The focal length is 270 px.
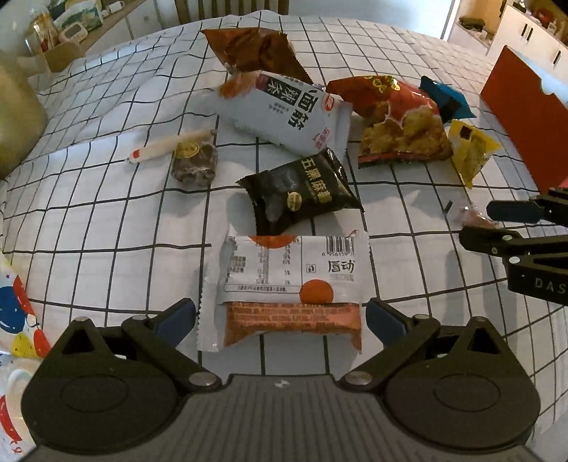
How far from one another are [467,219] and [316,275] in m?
0.15

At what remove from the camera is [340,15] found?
81.8 centimetres

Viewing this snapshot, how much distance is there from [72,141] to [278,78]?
26.1 centimetres

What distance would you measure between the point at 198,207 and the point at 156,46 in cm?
37.6

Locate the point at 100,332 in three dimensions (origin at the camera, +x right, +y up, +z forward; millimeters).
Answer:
(-64, -34, 74)

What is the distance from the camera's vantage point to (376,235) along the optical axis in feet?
0.61

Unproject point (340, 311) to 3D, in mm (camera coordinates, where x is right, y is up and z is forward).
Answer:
(31, -38, 134)

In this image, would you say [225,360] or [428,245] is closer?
[225,360]

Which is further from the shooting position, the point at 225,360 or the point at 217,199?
the point at 217,199

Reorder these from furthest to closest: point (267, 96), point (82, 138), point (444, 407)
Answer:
point (82, 138) > point (267, 96) > point (444, 407)

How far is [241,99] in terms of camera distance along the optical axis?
20.3cm

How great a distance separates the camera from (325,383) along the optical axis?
0.193ft

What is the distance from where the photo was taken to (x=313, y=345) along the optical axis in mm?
153

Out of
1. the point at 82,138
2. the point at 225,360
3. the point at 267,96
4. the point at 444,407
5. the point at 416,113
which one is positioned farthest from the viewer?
the point at 82,138

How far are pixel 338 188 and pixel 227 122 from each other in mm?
135

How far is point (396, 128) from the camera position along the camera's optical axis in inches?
7.14

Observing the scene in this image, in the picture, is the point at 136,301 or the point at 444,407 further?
the point at 136,301

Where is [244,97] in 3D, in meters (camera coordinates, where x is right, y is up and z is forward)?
(-0.031, 0.119, 0.202)

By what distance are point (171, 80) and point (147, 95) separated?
38 mm

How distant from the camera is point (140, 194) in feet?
0.66

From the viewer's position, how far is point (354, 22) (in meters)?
0.38

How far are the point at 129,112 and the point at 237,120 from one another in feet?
0.49

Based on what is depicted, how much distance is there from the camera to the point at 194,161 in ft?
0.60
